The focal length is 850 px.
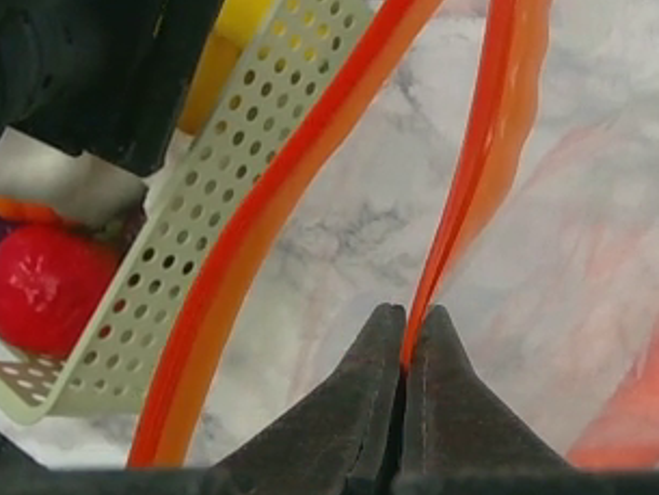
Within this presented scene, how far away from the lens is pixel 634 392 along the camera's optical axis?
0.35 meters

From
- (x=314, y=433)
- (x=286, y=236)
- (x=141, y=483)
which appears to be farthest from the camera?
(x=286, y=236)

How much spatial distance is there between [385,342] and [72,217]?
1.315ft

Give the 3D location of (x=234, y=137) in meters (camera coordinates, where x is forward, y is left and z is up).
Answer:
(0.450, 0.048, 0.058)

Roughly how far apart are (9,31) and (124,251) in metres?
0.24

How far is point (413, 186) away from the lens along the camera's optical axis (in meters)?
0.46

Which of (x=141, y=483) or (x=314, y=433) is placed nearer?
(x=141, y=483)

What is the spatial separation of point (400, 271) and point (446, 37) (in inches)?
5.31

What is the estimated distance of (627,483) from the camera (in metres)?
0.03

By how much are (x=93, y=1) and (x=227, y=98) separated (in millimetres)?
113

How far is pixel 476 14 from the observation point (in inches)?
18.16

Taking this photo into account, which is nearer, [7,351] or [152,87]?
[152,87]

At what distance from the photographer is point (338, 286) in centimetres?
46.5

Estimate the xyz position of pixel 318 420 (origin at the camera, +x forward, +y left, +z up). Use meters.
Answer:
(0.094, 0.001, -0.019)

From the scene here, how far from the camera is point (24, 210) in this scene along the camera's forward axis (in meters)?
0.49

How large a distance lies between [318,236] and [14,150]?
16.2cm

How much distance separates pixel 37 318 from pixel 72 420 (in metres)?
0.09

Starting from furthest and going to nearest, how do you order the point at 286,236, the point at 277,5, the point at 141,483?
the point at 286,236, the point at 277,5, the point at 141,483

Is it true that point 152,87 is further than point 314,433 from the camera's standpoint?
Yes

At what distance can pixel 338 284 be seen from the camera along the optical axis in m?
0.47

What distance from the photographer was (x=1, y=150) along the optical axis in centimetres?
45.7

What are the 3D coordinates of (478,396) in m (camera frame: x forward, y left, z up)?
(0.098, -0.017, -0.017)

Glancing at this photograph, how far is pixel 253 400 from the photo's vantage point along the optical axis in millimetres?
476
